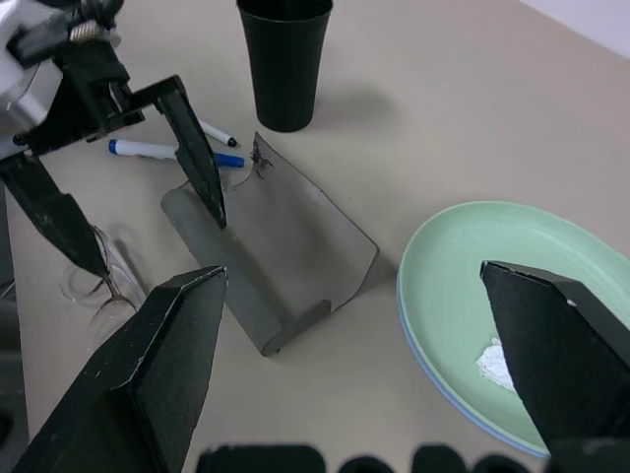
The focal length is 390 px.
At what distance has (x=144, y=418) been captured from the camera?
60 millimetres

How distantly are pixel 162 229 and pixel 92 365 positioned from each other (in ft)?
0.845

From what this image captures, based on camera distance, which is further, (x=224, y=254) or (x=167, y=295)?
(x=224, y=254)

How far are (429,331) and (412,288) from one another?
0.031 meters

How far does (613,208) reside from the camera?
355 mm

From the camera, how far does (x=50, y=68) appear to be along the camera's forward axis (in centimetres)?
13.6

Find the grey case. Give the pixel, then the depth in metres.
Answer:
(271, 256), 0.296 metres

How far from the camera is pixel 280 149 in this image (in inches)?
14.68

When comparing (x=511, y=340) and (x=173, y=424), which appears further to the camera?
(x=511, y=340)

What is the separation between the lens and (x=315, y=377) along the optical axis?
0.797ft

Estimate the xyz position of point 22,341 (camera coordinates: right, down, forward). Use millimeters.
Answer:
(-187, 68, 248)

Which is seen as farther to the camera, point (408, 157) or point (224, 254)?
point (408, 157)

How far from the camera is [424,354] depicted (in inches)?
8.91

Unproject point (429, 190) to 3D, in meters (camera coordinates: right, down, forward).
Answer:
(0.109, -0.041, 0.353)

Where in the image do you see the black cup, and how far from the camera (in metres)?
(286, 59), 0.325 metres

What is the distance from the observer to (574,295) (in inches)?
2.86

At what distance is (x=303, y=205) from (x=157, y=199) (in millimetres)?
124

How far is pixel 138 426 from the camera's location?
60 millimetres

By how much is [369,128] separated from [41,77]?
313 millimetres
